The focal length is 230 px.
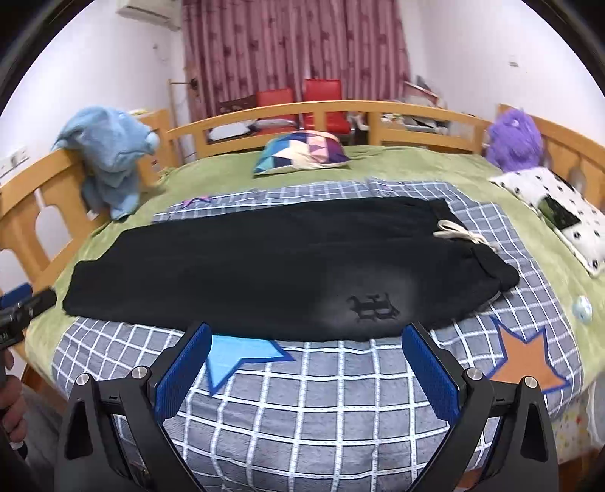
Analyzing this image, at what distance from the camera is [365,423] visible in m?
0.193

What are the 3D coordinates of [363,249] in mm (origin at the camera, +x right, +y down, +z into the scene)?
(95, -13, 382)

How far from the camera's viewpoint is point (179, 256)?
0.437 m

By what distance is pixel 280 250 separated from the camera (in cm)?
40.9

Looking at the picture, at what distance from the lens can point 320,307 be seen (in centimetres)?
31.8

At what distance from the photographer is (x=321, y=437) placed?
18.5cm

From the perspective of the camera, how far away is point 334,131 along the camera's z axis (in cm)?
172.2

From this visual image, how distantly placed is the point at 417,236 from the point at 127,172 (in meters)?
1.005

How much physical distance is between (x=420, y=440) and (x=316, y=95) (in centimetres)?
240.0

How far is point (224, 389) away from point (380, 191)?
0.601 metres

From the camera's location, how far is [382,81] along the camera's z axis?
1849 millimetres

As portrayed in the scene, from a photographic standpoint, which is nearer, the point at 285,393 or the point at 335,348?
the point at 285,393

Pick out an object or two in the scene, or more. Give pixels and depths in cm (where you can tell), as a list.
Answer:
- purple plush (512, 140)
- spotted cushion (556, 204)
- patchwork pillow (303, 151): 82.4 cm
- small logo (373, 307): 30.9 cm
- black pants (265, 273): 36.9 cm
- cream drawstring (458, 233): 38.4 cm

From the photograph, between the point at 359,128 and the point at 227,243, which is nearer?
the point at 227,243

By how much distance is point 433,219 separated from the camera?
1.480 ft

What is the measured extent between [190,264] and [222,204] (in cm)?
26.7

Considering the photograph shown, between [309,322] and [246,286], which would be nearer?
[309,322]

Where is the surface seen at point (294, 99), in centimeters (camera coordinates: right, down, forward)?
(-12.2, -159.5, 196.3)
